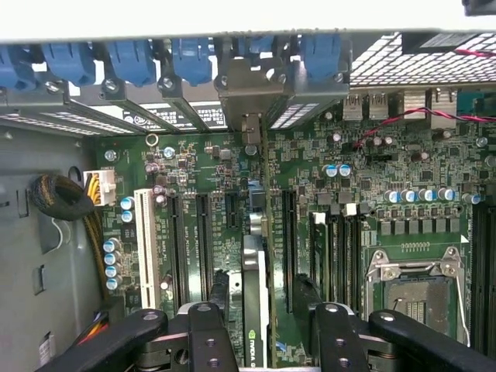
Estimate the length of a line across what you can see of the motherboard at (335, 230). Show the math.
Real span ≈ 27.3 cm
Edges: (104, 250), (474, 219)
Span in the image = √((474 − 104)² + (250 − 219)²) = 371 px
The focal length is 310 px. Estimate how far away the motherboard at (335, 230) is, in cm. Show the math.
Depth = focal length × real span ÷ span in the image = 310 × 27.3 ÷ 371 = 22.8 cm
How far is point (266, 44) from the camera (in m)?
0.10
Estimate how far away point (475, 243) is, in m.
0.23
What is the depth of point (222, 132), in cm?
21.8
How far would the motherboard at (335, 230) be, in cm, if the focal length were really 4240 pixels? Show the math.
Depth = focal length × real span ÷ span in the image = 4240 × 27.3 ÷ 371 = 312.0 cm
